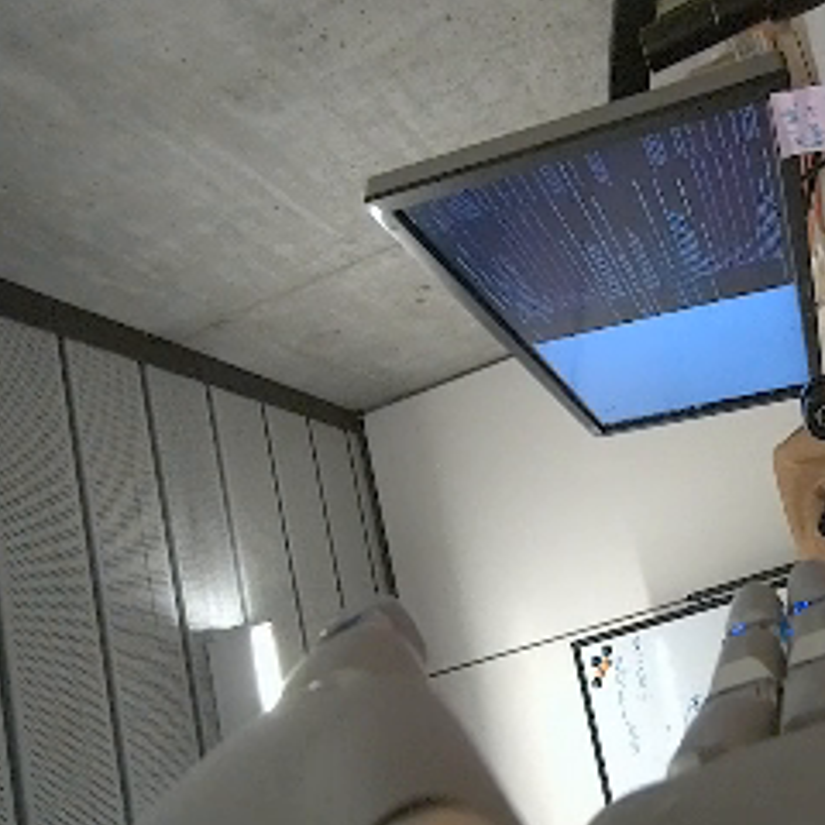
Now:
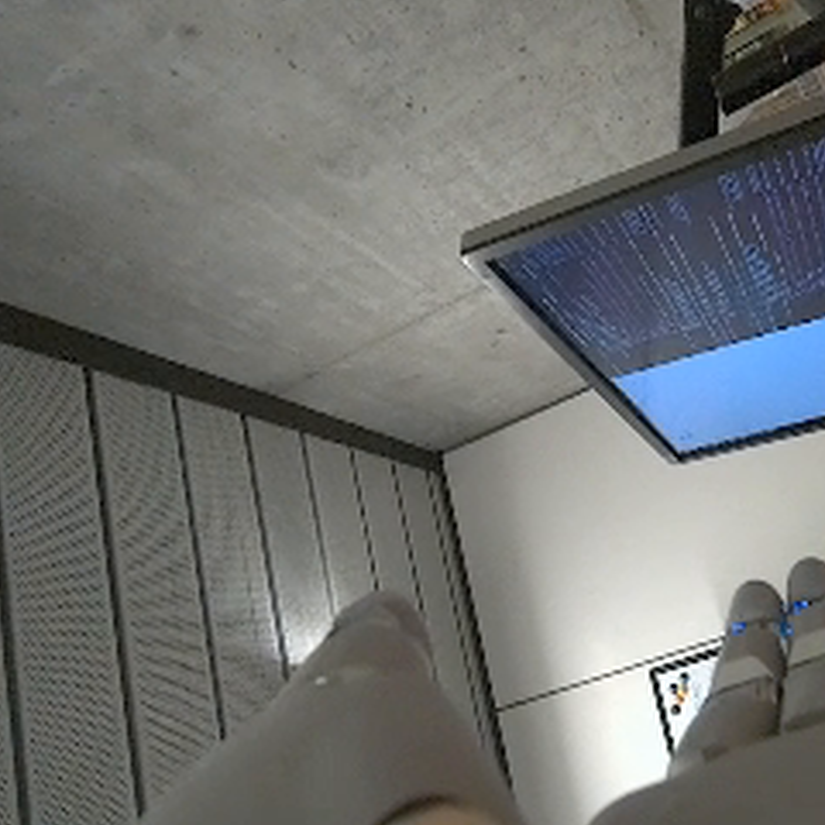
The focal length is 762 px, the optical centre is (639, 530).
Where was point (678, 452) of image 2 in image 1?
[603, 424]
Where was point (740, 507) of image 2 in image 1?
[668, 481]
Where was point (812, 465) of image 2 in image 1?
[737, 444]
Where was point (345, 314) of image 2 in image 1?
[255, 260]
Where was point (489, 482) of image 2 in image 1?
[411, 447]
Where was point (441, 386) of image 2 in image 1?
[361, 343]
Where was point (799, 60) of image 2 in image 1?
[730, 19]
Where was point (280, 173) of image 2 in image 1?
[179, 101]
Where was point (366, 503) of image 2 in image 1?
[278, 464]
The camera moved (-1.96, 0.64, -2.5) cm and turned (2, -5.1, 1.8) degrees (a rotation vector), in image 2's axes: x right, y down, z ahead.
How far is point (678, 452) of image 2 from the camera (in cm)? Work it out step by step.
Same point in image 1: (603, 424)
Lens distortion: small, but non-square pixels can throw off triangulation
Depth: about 122.4 cm
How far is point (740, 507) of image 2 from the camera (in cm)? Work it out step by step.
Same point in image 1: (668, 481)
Lens distortion: small
Without the rotation = (668, 481) rotated by (-2, 5.1, -1.8) degrees = (735, 505)
Disparity in x = 735 - 740 = -5 px, too small to triangulate
Depth: about 235.0 cm
